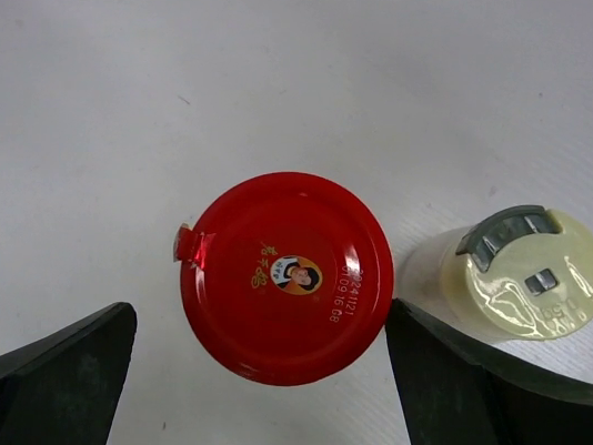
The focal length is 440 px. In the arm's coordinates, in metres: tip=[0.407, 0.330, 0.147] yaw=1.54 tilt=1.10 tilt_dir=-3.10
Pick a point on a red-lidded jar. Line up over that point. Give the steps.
Red-lidded jar: pixel (288, 263)
Going straight down, the gripper lands at: (258, 309)
Offset right in the picture ≈ 0.013 m
Offset up in the picture ≈ 0.011 m
Picture right, in the arm's axes = (cos(yaw), sin(yaw)) = (cos(1.54), sin(1.54)) = (0.031, 1.000)
Picture up, in the arm's axes = (-sin(yaw), cos(yaw)) = (-1.000, 0.031)
Move = offset right · picture right + offset up · picture up = 0.013 · (0.031, 1.000) + 0.011 · (-1.000, 0.031) = (-0.011, 0.013) m
Goal = tip + move = (0.407, 0.330) + (-0.011, 0.013) = (0.396, 0.343) m
Distance to move = √((-0.011)² + 0.013²) = 0.017 m
Lined up already (within 0.02 m)? 0.017 < 0.02, so yes
